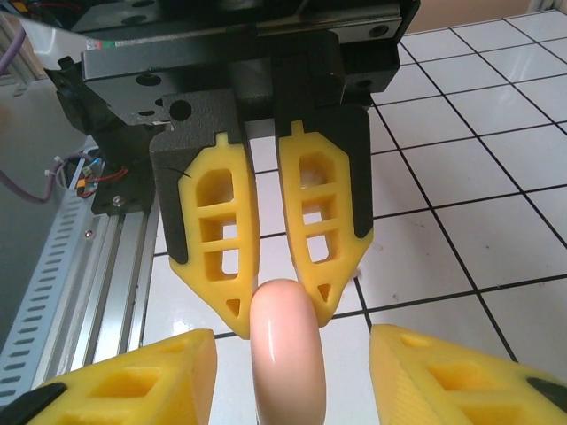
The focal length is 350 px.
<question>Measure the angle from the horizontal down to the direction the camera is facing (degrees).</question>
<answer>Around 49°.</answer>
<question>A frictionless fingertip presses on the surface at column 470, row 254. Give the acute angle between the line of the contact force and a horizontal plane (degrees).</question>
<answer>Around 90°.</answer>
